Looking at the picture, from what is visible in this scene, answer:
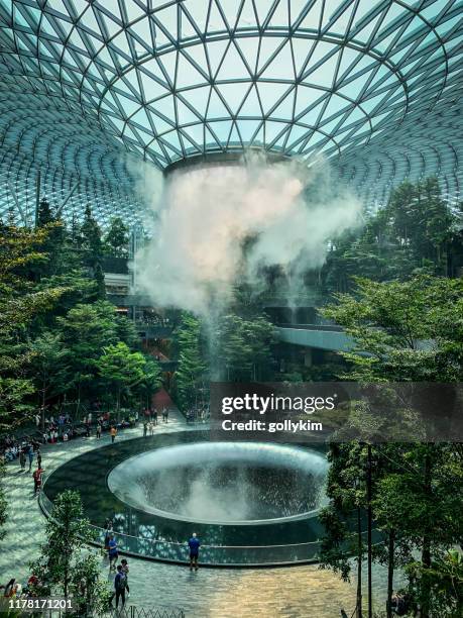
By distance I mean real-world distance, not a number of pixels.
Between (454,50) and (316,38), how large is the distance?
952 centimetres

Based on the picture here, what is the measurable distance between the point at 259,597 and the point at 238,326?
33249mm

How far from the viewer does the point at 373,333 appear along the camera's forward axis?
11.7 metres

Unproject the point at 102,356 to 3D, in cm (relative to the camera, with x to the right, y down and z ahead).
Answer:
(-1291, 479, 4156)

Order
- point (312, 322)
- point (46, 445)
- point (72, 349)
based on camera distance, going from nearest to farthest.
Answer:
1. point (46, 445)
2. point (72, 349)
3. point (312, 322)

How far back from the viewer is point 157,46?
28.4 m

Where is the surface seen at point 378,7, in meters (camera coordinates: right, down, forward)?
(8.63, -17.64, 24.36)

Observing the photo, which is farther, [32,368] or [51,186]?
[51,186]

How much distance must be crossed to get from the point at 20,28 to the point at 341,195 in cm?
5914

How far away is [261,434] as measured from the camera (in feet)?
69.4

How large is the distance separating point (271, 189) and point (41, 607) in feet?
141

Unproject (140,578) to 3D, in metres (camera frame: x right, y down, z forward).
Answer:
(-3.28, 9.70, 15.01)

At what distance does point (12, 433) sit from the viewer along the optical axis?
102 feet

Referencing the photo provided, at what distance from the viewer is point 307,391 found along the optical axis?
38.2ft

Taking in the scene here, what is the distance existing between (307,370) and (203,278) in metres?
16.9

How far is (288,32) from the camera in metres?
26.5

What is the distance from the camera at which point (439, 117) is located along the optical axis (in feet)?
127

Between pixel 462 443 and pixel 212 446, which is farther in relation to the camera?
pixel 212 446

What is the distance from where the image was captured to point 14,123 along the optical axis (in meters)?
48.0

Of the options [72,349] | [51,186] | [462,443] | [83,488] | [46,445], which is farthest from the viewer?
[51,186]

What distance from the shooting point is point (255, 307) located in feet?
169

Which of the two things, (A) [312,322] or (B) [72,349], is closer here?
(B) [72,349]

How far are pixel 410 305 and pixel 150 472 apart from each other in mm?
22500
